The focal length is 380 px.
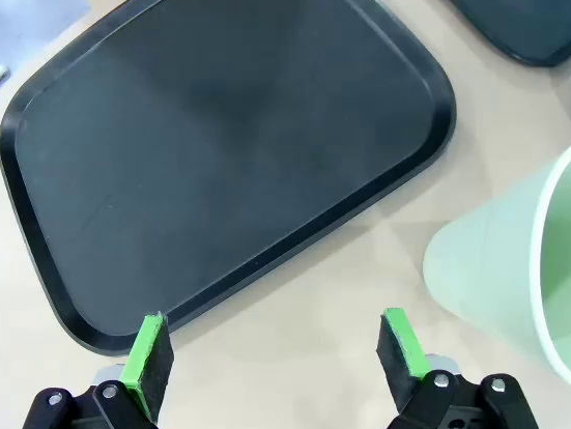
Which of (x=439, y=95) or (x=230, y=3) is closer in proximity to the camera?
(x=439, y=95)

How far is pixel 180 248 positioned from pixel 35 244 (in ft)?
0.426

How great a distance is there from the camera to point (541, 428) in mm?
214

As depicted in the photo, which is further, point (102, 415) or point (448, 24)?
point (448, 24)

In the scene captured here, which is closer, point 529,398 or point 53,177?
point 529,398

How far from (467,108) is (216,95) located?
19.1cm

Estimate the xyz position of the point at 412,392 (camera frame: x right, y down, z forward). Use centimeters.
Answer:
(3.8, 5.2, 9.7)

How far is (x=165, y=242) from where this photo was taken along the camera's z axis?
25.6 centimetres

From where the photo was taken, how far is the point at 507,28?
257mm

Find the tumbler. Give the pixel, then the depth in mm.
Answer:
(530, 267), 90 mm

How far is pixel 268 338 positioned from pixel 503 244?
172 mm

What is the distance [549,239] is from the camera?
17.9 centimetres

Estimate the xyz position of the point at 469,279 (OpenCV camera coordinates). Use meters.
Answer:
(0.081, 0.028, 0.149)

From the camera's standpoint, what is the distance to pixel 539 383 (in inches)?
8.69

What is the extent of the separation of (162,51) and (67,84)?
9.5cm

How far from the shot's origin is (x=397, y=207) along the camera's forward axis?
24.9cm

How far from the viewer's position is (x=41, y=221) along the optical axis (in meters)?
0.268

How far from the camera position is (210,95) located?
269 millimetres
